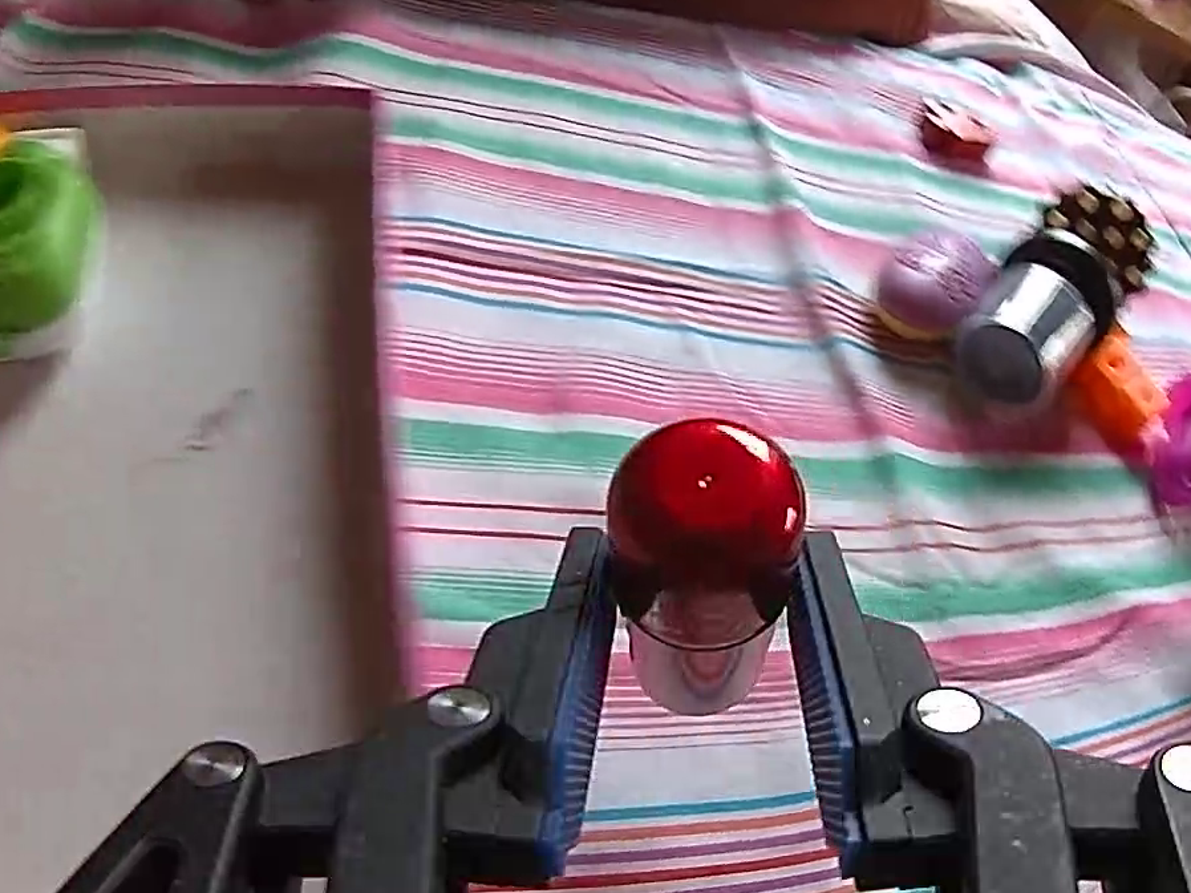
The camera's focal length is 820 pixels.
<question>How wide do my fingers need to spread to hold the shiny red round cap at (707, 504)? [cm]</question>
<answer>2.6 cm</answer>
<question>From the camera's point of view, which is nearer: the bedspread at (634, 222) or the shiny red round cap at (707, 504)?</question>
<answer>the shiny red round cap</answer>
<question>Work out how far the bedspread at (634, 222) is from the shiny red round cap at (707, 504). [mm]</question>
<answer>205 mm</answer>
